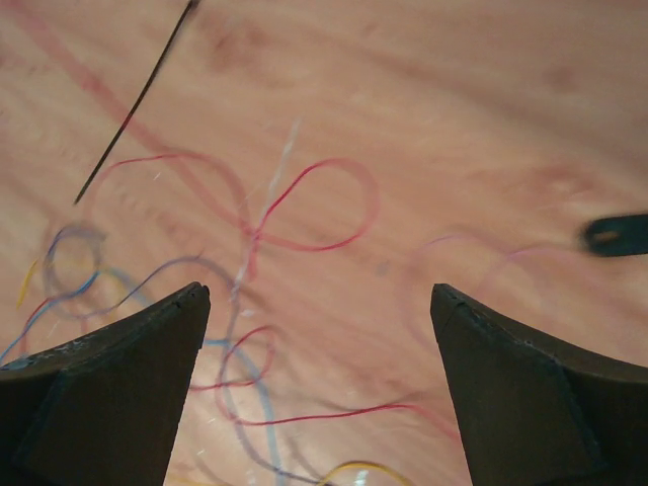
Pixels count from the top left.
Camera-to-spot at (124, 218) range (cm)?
It's about 39.4 cm away.
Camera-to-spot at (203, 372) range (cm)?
It's about 34.4 cm away.
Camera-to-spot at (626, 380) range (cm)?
It's about 6.4 cm away.
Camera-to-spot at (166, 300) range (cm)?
It's about 12.1 cm away.
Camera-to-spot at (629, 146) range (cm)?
It's about 24.7 cm away.
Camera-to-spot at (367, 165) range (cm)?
It's about 30.8 cm away.
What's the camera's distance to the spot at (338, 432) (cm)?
About 29.7 cm from the camera.
